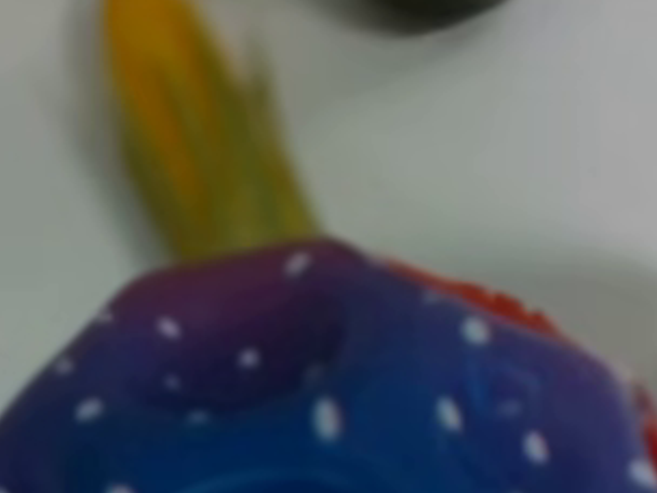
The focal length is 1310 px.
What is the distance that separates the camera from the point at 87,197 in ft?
1.391

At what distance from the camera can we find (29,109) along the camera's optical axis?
1.411 feet

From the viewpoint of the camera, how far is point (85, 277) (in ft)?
1.374

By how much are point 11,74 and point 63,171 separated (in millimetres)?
38

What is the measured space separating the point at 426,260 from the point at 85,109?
122 mm

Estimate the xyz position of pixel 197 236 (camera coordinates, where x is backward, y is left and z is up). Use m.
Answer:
(-0.392, 0.039, 0.003)

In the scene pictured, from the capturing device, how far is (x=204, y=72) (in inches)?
15.57

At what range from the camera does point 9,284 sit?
0.419 meters

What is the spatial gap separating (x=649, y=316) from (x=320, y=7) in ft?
0.474

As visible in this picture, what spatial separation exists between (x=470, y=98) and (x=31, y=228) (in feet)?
0.486

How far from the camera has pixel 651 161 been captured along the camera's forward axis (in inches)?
16.75

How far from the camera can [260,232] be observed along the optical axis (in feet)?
1.260

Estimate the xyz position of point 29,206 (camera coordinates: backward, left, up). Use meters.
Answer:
(-0.424, 0.098, 0.013)

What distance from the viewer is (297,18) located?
1.427 ft

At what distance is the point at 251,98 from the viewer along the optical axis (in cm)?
41.6

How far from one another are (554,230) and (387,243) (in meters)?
0.052

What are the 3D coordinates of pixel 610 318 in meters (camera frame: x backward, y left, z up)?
(-0.415, -0.087, -0.023)
